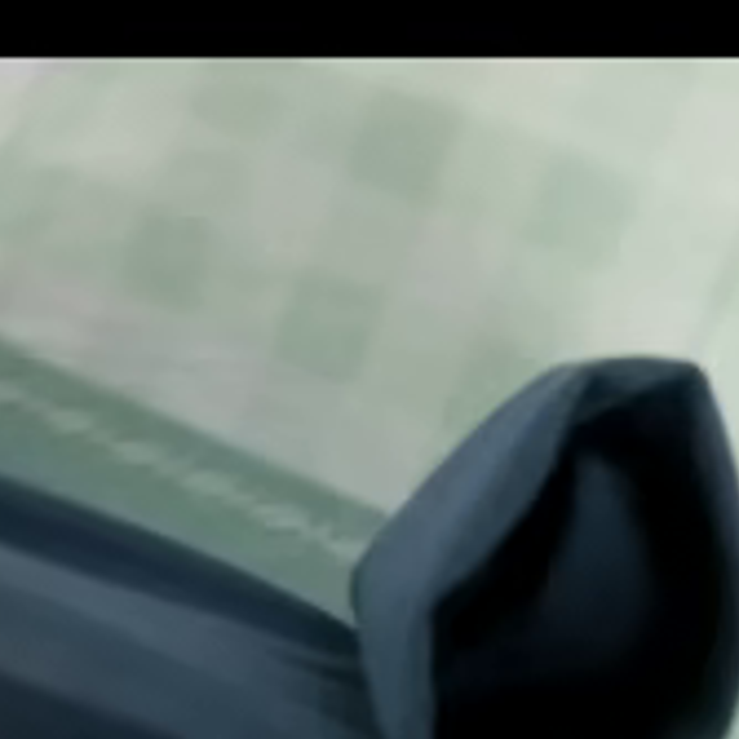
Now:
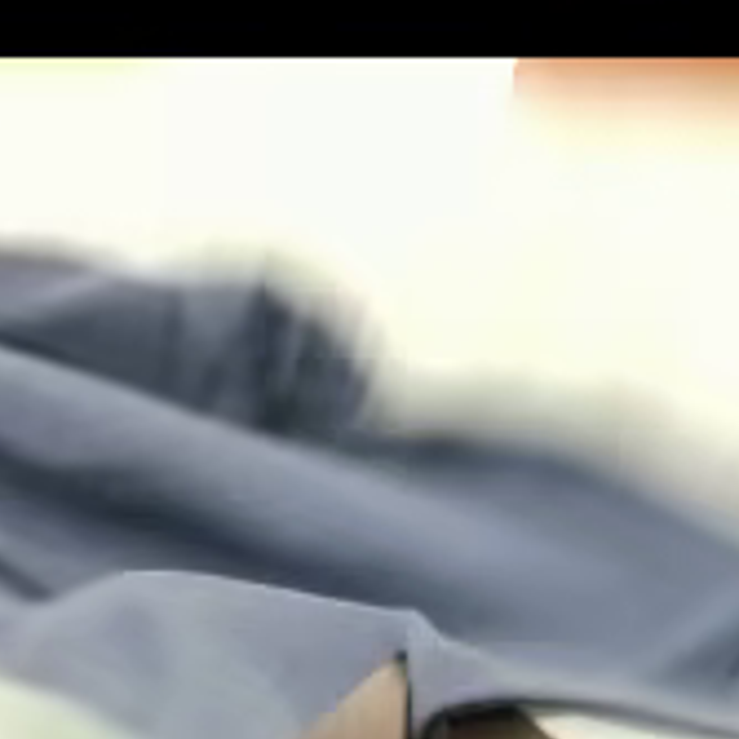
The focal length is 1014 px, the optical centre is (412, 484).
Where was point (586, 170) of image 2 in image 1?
out of view
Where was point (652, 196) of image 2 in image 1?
out of view
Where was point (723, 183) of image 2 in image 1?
out of view
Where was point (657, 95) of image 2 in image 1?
out of view
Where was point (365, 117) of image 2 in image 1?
out of view
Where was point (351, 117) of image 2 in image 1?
out of view
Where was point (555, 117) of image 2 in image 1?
out of view
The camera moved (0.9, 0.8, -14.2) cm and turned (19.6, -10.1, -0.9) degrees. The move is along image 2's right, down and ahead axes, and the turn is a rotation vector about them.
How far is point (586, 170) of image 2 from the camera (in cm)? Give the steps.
Same point in image 1: out of view, so can't triangulate
Estimated depth ≈ 57.9 cm
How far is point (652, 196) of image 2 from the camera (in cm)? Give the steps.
Same point in image 1: out of view, so can't triangulate
Estimated depth ≈ 56.1 cm
